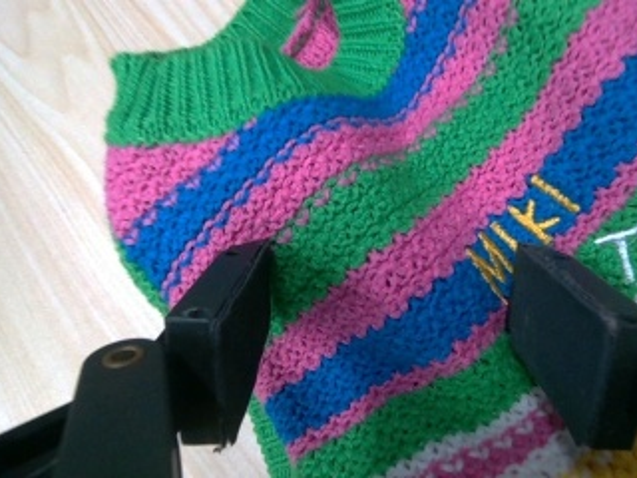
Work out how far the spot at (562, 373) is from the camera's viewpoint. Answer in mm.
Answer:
Estimated at 71mm.
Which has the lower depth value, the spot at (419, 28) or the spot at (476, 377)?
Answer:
The spot at (476, 377) is nearer the lens.
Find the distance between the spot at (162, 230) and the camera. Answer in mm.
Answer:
Close to 104mm.
